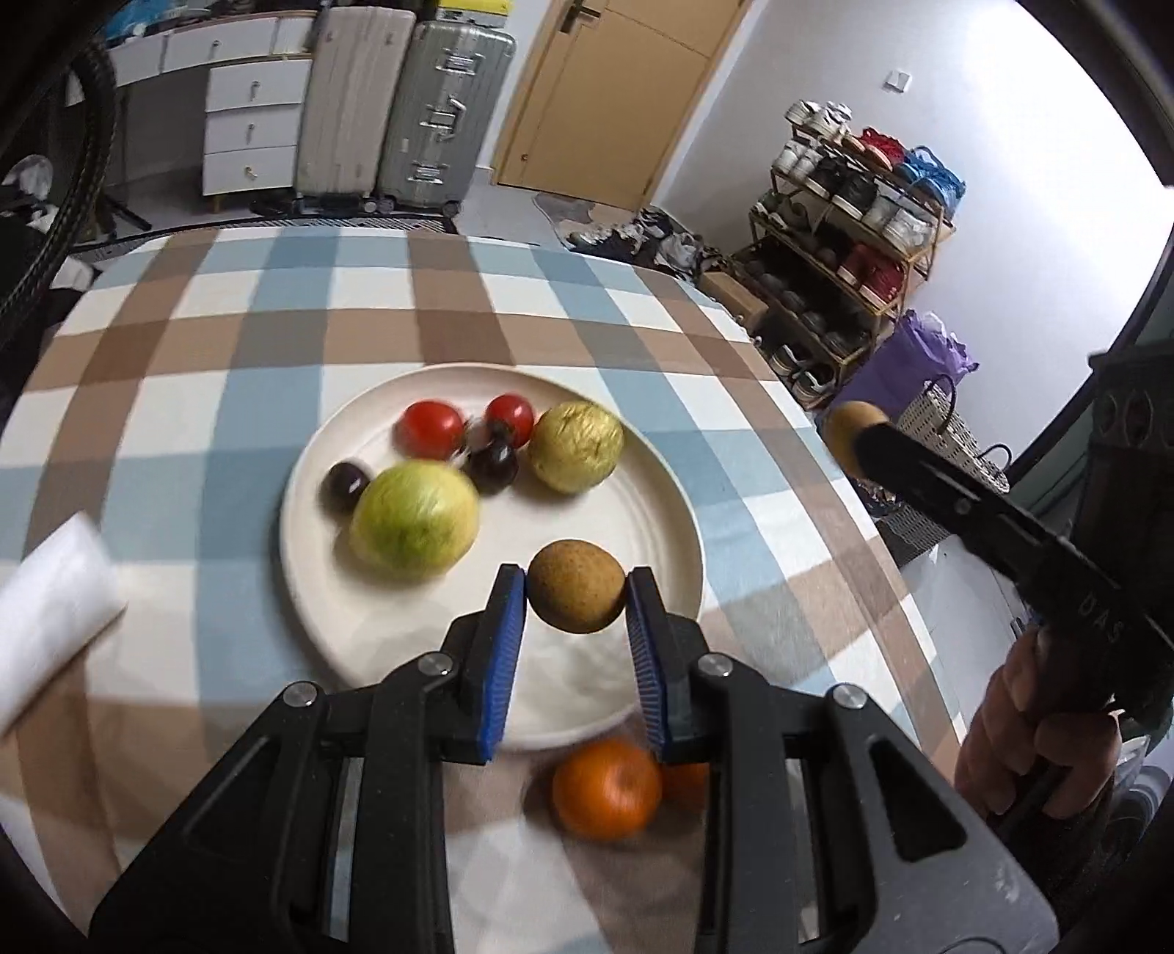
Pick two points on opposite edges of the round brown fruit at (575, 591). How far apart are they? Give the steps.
Real span ≈ 2.9 cm
Edge pixels: (575, 539), (575, 635)
Apparent span = 635 - 539 = 96 px
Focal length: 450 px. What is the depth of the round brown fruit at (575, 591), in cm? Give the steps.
Distance from the camera = focal length × real span / apparent span = 450 × 2.9 / 96 = 13.6 cm
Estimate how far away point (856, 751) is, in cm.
5.1
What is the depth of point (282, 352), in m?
0.270
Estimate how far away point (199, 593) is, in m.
0.158
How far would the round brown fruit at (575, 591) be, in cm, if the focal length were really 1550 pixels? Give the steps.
Distance from the camera = focal length × real span / apparent span = 1550 × 2.9 / 96 = 46.8 cm
